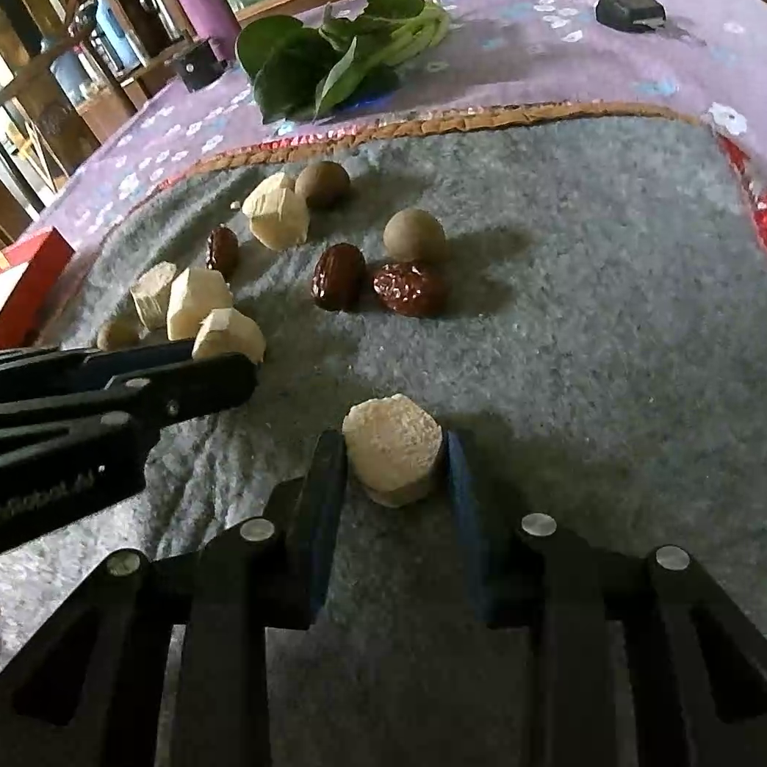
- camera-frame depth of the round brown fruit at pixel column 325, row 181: 0.196 m
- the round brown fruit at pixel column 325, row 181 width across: 0.023 m
